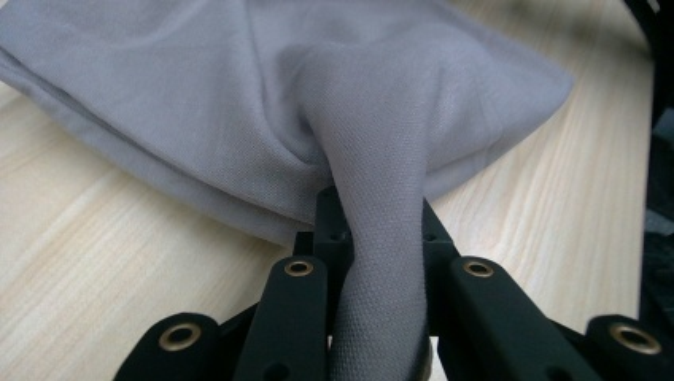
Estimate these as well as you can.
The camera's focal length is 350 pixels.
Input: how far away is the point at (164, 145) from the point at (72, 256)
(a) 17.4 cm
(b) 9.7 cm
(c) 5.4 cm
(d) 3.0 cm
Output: c
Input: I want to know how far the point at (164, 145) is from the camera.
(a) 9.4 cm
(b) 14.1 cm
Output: b
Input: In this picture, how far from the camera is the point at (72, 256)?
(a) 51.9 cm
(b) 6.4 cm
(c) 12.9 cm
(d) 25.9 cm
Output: c
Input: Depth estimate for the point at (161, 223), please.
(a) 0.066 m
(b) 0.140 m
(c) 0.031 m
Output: b
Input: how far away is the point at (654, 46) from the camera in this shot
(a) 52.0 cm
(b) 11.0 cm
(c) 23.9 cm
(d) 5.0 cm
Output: c
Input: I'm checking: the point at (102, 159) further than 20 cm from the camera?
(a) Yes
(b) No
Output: b
